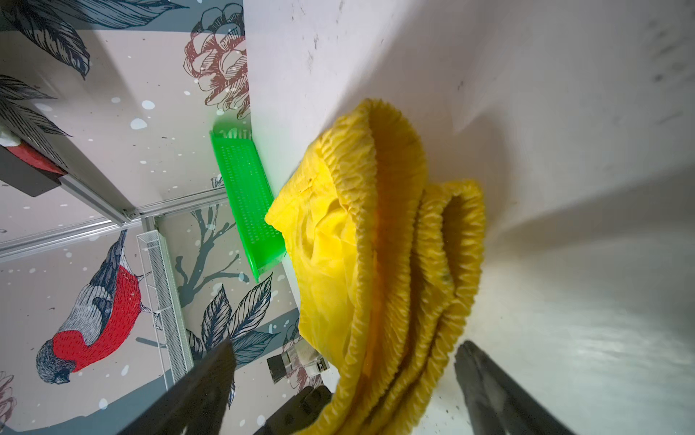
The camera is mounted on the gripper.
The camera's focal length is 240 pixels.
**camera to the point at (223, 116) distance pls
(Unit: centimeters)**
62.7 cm

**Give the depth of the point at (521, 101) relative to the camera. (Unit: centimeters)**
9.2 cm

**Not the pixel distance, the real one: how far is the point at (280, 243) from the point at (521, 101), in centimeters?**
56.3 cm

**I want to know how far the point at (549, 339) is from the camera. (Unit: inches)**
4.3 in

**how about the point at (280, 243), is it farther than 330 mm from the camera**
yes

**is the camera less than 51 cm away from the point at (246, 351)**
no

